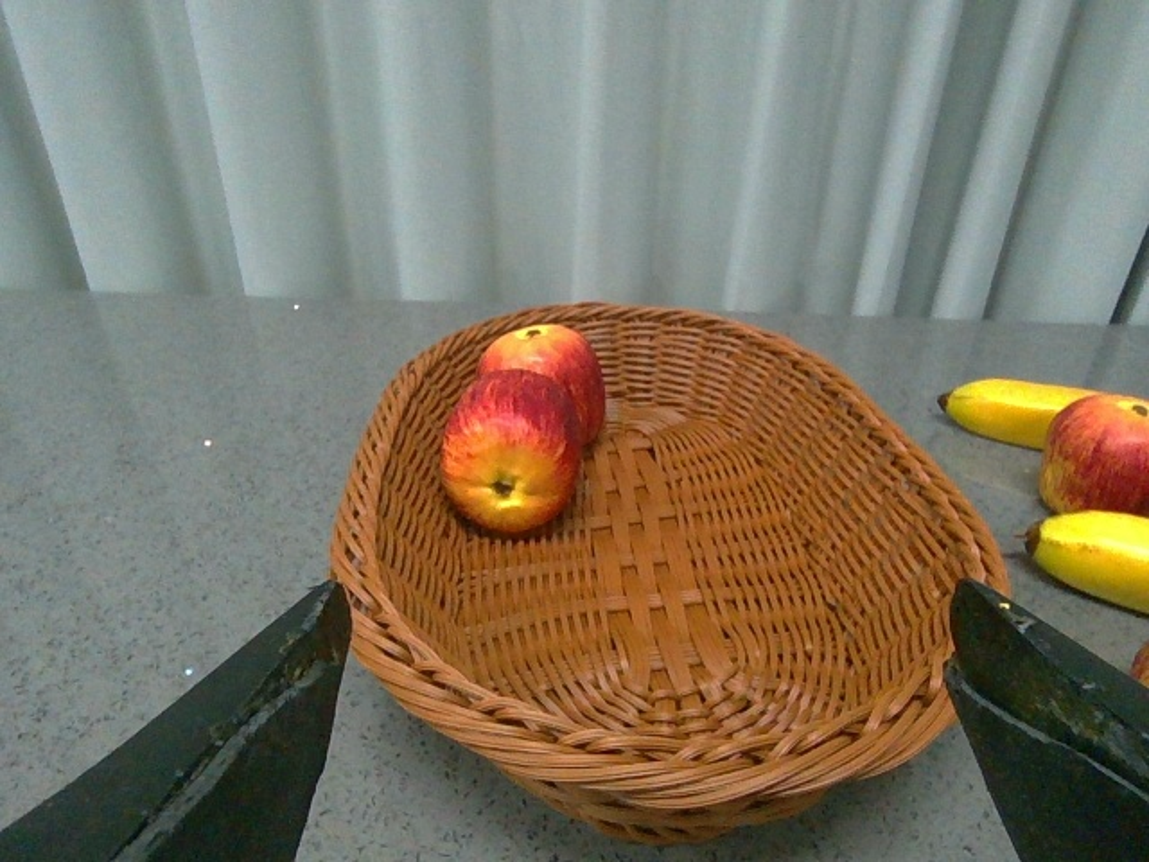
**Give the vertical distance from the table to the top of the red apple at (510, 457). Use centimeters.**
It reaches 8.0 cm.

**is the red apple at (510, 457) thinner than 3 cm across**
no

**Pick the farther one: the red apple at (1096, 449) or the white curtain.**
The white curtain is more distant.

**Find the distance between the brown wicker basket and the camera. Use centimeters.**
29.5 cm or so.

